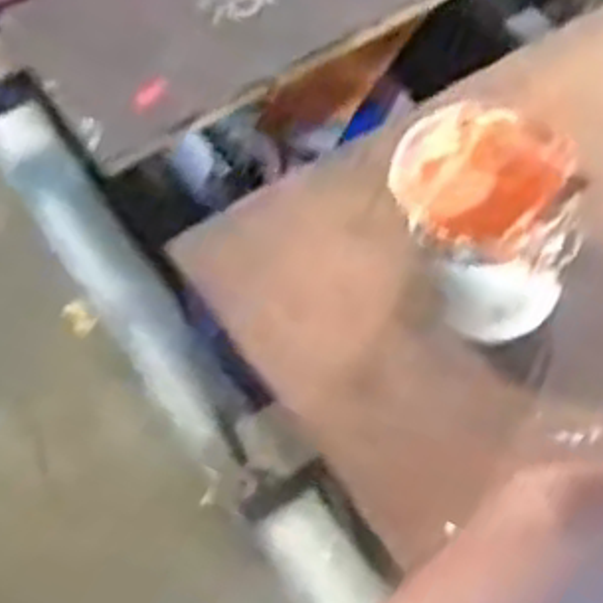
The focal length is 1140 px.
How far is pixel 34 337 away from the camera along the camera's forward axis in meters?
2.194

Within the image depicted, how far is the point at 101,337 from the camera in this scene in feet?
7.133

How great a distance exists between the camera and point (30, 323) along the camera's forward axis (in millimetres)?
2182

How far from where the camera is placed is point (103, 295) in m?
2.115

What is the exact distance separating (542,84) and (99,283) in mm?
1293

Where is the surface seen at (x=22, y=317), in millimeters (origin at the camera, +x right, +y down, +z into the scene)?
(-505, 34, 2177)

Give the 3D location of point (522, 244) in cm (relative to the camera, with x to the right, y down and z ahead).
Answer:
(14.4, -3.7, 73.3)

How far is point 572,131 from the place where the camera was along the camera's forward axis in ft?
3.188

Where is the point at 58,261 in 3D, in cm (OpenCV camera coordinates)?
(-43.4, -6.6, 215.0)

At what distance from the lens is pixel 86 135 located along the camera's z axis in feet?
3.476

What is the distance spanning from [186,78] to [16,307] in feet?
3.291

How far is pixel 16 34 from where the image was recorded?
117.9 centimetres

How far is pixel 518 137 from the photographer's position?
0.825 metres

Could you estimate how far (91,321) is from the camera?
7.063 ft
